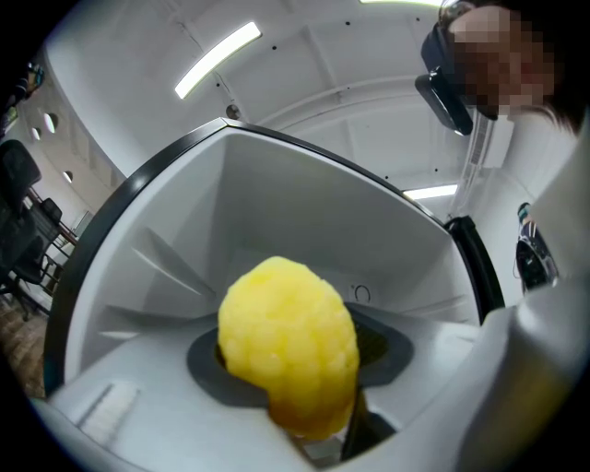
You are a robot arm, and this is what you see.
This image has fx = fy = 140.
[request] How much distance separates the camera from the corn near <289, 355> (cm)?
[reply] Approximately 6.0 centimetres
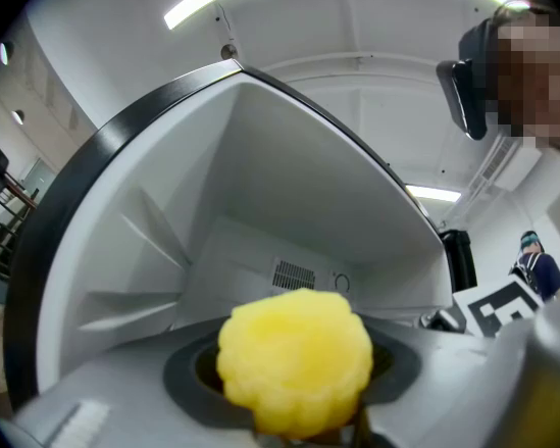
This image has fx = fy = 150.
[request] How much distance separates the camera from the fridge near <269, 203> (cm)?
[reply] Approximately 21.3 centimetres
